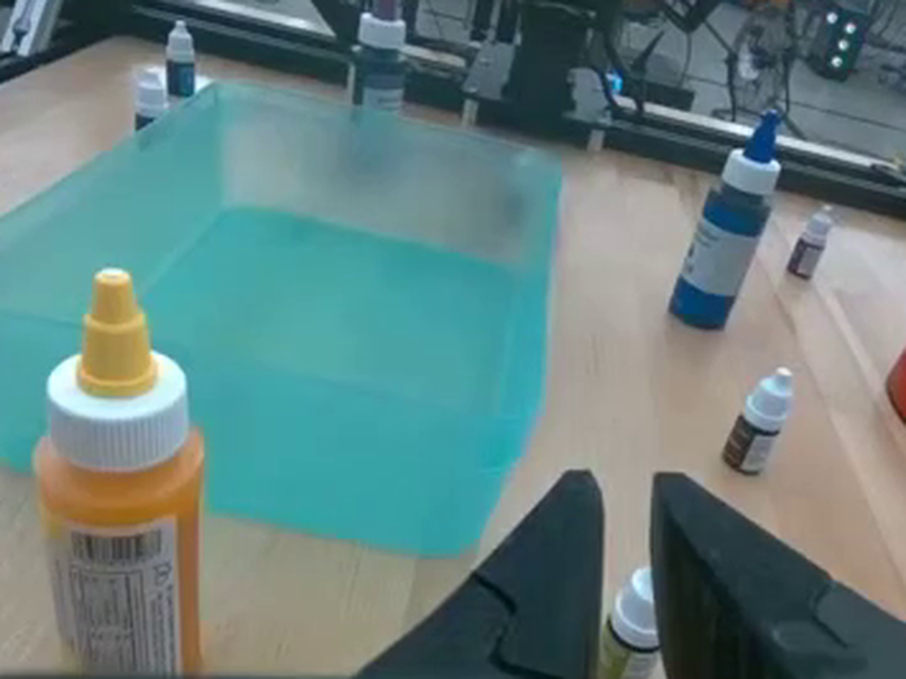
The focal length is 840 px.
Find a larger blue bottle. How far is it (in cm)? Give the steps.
Pixel: (736, 208)
Edges: (691, 325), (774, 113)
Size in the image = sqrt((774 - 691)**2 + (325 - 113)**2) = 228 px
Actual size ~ 12.0 cm
Distance = focal length * actual size / size in the image = 840 * 12.0 / 228 = 44.2 cm
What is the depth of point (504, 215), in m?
0.459
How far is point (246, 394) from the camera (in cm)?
24.0
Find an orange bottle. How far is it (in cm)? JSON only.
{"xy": [118, 460], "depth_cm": 16.6}
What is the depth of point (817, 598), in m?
0.070
